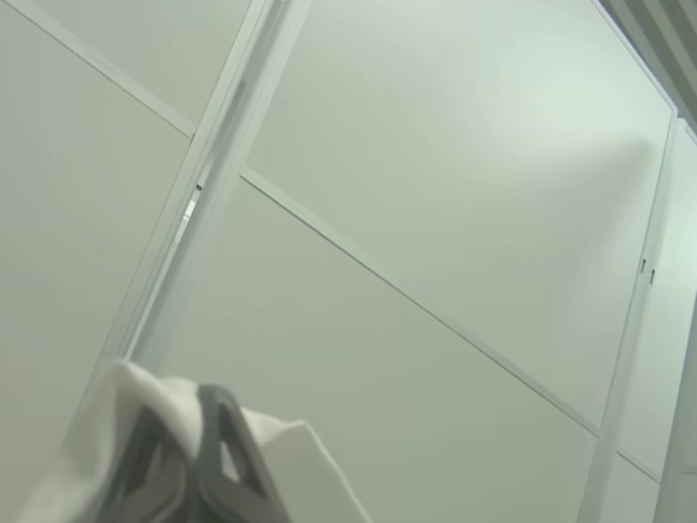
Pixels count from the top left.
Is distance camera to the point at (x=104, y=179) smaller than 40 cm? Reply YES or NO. NO
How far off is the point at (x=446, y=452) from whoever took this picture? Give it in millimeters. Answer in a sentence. The point at (x=446, y=452) appears at a camera distance of 759 mm.
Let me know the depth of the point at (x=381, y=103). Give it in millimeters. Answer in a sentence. The camera is separated from the point at (x=381, y=103) by 735 mm.
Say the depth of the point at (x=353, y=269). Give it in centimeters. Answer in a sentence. Along the camera's viewing axis, the point at (x=353, y=269) is 69.2 cm out.
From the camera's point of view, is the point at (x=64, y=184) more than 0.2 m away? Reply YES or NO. YES
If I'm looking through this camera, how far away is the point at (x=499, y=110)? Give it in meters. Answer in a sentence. From the viewpoint of this photo, the point at (x=499, y=110) is 0.872 m away.
